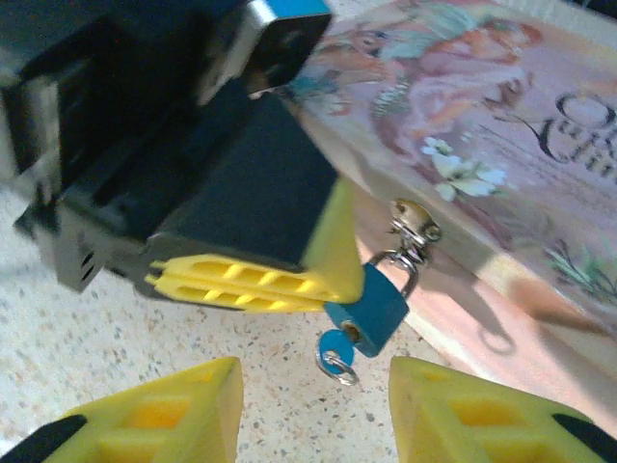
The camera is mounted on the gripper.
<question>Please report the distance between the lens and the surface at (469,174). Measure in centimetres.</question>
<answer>14.7 cm</answer>
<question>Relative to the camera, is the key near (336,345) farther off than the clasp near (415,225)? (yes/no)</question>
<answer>no</answer>
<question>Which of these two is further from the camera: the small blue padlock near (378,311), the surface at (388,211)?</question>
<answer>the surface at (388,211)</answer>
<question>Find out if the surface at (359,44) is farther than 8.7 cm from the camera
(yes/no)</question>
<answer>yes</answer>
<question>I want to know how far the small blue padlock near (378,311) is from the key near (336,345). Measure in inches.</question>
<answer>0.7 in</answer>
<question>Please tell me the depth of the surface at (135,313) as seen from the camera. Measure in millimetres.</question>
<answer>196 mm</answer>
